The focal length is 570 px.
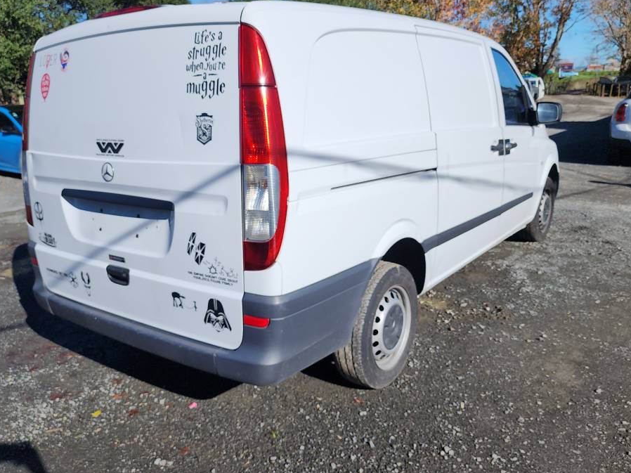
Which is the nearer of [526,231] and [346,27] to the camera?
[346,27]

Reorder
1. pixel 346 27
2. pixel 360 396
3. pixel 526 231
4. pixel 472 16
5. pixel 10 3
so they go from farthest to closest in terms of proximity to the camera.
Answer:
pixel 472 16 → pixel 10 3 → pixel 526 231 → pixel 360 396 → pixel 346 27

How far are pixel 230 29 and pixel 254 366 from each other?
1.46 meters

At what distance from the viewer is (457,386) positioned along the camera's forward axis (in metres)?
3.35

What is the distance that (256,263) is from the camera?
7.87 feet

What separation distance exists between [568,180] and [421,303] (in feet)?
22.7

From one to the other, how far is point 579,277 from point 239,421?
354cm

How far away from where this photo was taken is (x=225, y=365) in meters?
2.56

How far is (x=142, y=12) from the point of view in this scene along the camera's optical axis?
2642mm

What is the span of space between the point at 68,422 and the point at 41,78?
1915mm

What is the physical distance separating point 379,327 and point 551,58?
3831cm

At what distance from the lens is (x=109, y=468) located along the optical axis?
265 cm

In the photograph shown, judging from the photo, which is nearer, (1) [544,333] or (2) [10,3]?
(1) [544,333]

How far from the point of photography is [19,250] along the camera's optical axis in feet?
19.7

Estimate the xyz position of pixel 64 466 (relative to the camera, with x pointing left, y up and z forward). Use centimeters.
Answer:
(118, -108, 266)

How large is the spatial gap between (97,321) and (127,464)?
75 centimetres

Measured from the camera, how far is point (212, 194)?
7.99ft

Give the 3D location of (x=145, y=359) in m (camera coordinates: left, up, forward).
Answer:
(1.11, -0.80, 3.69)

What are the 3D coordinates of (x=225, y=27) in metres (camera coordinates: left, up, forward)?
(0.38, 0.89, 2.36)

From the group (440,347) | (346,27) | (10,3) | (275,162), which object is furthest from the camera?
(10,3)

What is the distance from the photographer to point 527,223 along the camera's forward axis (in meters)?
5.60

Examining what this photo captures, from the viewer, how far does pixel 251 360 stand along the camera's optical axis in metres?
2.49

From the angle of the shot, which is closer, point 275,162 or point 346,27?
point 275,162
